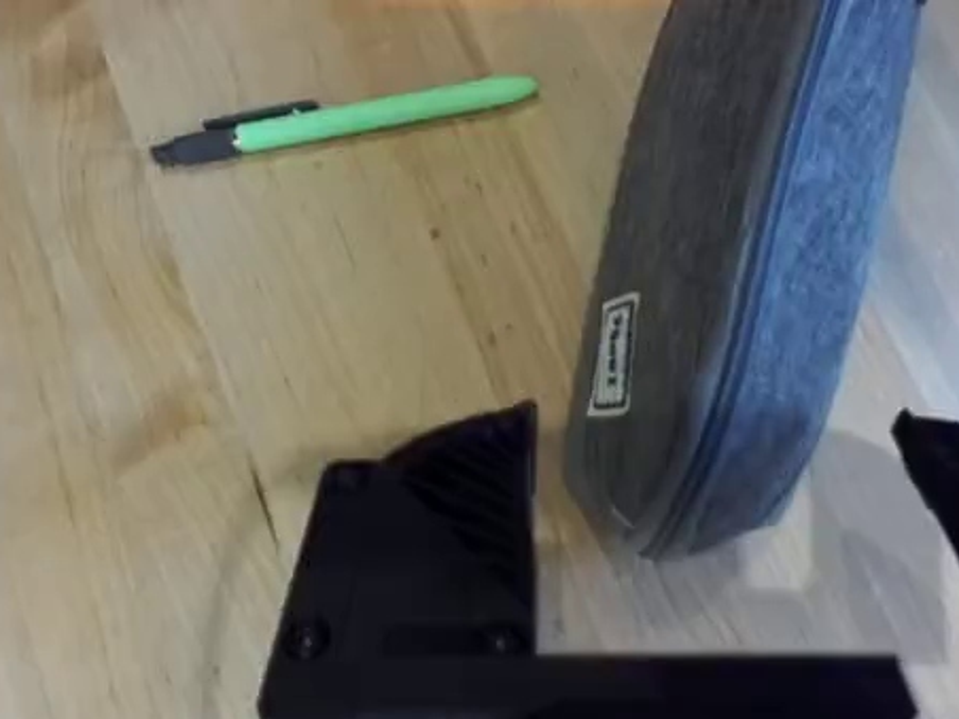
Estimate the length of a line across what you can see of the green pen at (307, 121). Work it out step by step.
Actual span ≈ 14.8 cm
Opposite edges: (151, 151), (532, 79)
Span in pixels = √((532 - 151)² + (151 - 79)²) = 388 px
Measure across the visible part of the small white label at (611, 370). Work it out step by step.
Actual span ≈ 3.6 cm
Opposite edges: (608, 416), (618, 297)
Span in pixels = √((618 - 608)² + (416 - 297)²) = 119 px
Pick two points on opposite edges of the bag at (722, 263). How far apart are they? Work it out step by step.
Actual span ≈ 7.5 cm
Opposite edges: (607, 237), (861, 296)
Span in pixels = √((861 - 607)² + (296 - 237)²) = 261 px
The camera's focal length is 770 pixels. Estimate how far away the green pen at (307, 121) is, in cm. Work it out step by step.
Distance from the camera = focal length × actual span / span in pixels = 770 × 14.8 / 388 = 29.4 cm
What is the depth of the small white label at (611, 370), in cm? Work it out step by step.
Distance from the camera = focal length × actual span / span in pixels = 770 × 3.6 / 119 = 23.3 cm
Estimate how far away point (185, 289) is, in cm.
29.1
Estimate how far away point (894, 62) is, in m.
0.201
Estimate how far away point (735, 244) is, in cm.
18.4
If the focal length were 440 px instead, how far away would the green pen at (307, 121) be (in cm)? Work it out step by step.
Distance from the camera = focal length × actual span / span in pixels = 440 × 14.8 / 388 = 16.8 cm
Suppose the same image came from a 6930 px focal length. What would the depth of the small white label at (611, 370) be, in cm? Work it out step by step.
Distance from the camera = focal length × actual span / span in pixels = 6930 × 3.6 / 119 = 209.6 cm
